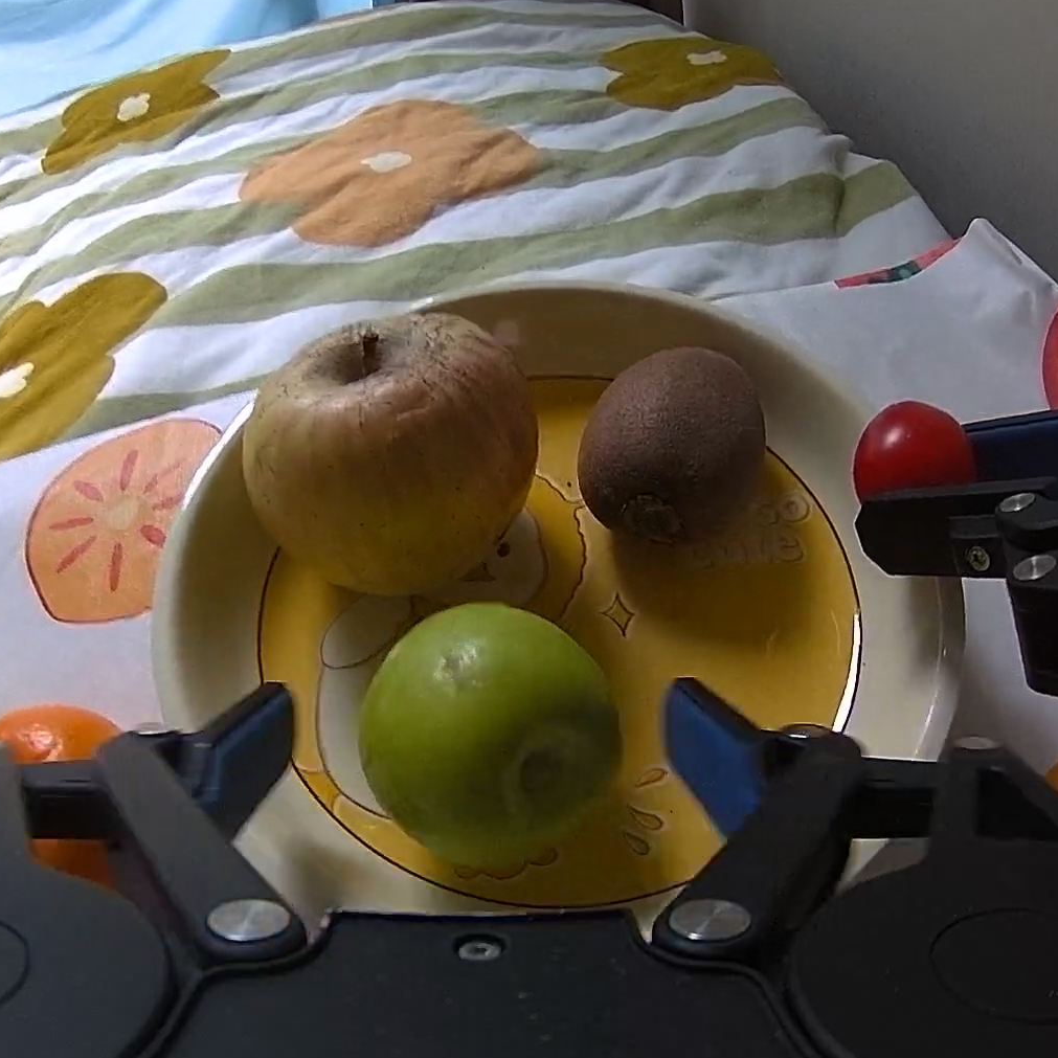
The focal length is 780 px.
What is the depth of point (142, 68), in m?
0.94
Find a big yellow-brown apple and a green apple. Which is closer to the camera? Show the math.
Big yellow-brown apple: at (386, 452), depth: about 16.4 cm
Green apple: at (490, 742), depth: about 12.7 cm
Comparison: 12.7 < 16.4
Closer to the camera: green apple
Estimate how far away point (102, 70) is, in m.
1.14
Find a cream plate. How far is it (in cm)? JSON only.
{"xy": [190, 587], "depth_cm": 18.5}
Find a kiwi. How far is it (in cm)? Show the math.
Position in the image: (671, 442)
Opposite edges: (579, 446), (766, 446)
Apparent size = 766 - 579 = 187 px
Physical size: about 4.9 cm
Distance from the camera = focal length * physical size / apparent size = 780 * 4.9 / 187 = 20.4 cm
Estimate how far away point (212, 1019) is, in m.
0.05
